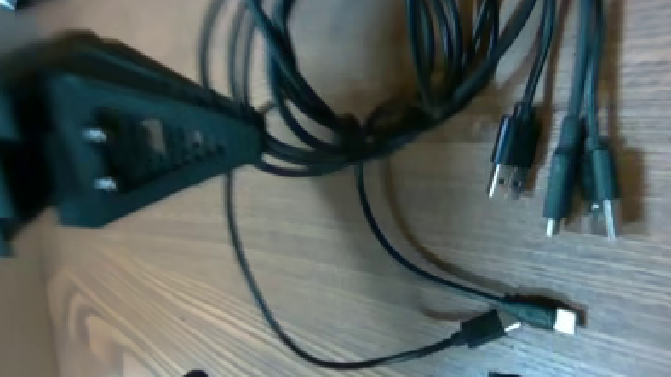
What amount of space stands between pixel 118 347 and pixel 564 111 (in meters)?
0.56

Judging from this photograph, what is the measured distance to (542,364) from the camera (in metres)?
0.20

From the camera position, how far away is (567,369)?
19.5cm

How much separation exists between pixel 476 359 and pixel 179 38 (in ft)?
1.00

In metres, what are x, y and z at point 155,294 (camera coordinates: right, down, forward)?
(-0.161, 0.095, 0.503)

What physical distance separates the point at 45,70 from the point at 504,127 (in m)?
0.16

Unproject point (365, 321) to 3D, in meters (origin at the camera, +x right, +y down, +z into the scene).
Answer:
(0.016, 0.067, 0.279)

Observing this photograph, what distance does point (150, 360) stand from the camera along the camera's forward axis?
1.746ft

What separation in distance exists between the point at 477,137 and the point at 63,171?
0.16m

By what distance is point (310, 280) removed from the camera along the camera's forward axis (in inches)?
12.29

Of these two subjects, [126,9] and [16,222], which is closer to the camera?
[16,222]

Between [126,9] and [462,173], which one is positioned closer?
[462,173]

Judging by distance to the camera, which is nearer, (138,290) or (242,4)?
(242,4)

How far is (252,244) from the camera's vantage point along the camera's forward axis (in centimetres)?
35.7

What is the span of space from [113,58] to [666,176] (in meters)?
0.20

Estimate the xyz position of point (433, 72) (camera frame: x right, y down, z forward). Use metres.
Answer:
(0.040, -0.046, 0.221)

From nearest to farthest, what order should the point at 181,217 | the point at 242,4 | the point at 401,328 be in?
the point at 401,328 < the point at 242,4 < the point at 181,217

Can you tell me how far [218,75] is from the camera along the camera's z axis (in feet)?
1.20

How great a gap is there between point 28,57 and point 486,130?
0.17m

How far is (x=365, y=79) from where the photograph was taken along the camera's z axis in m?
0.26

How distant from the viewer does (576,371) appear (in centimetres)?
19.2

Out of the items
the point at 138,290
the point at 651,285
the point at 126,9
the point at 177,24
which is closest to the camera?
the point at 651,285

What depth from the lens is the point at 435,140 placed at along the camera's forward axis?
0.23m
